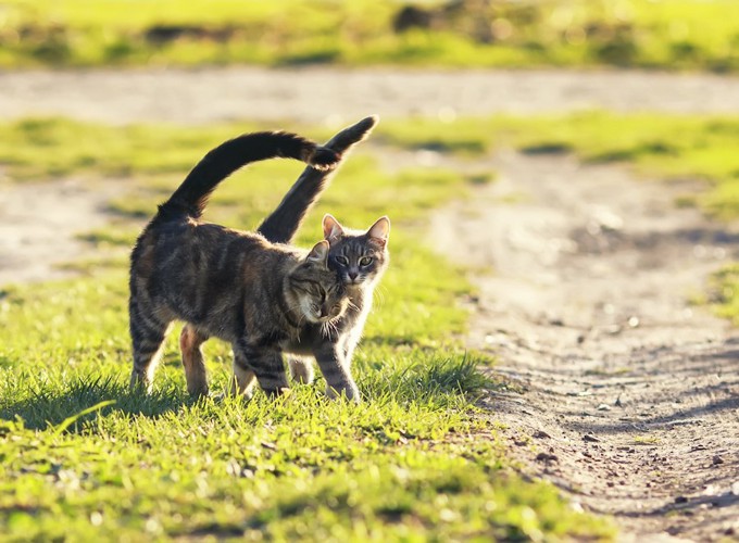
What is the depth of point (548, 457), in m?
12.383
